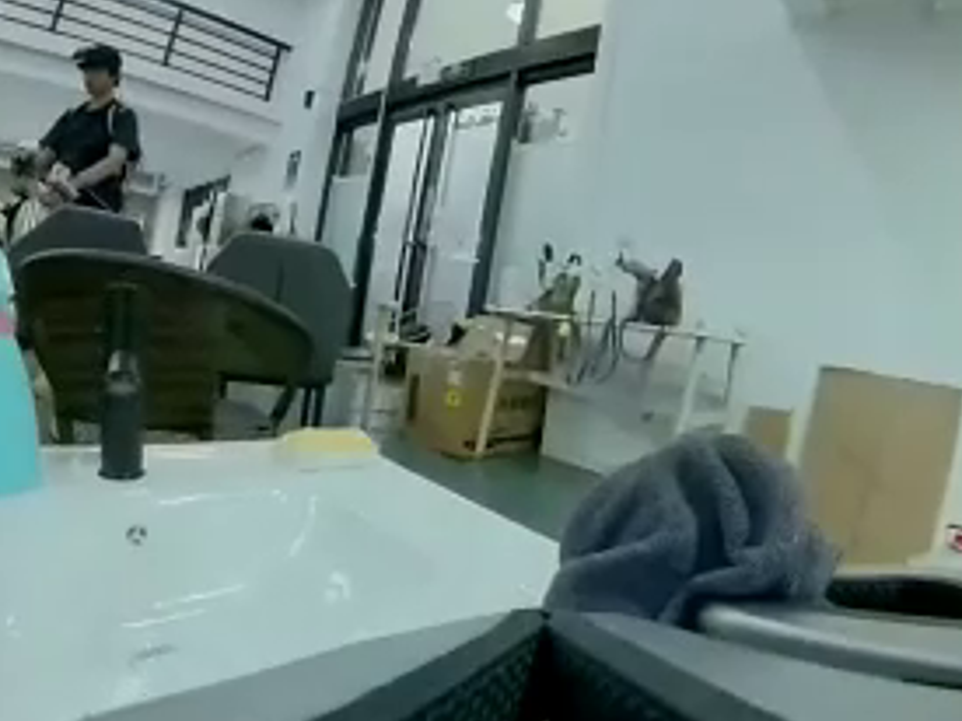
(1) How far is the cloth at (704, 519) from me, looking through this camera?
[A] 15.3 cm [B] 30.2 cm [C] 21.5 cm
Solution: [A]
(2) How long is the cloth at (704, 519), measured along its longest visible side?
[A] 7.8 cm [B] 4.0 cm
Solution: [A]
